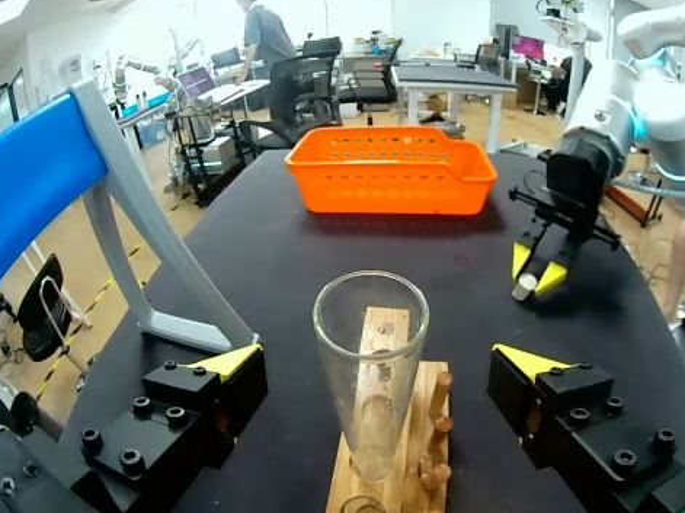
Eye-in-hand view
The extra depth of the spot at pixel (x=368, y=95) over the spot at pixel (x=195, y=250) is 5.9ft.
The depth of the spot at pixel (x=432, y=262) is 1.2ft.
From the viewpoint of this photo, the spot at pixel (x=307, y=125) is 5.2ft away.
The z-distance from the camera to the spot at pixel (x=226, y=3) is 12.8ft.
